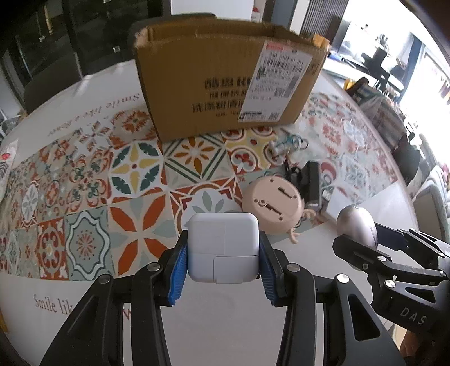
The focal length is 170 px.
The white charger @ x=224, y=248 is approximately 1.5 inches in width.
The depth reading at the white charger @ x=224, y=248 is 3.4 inches.
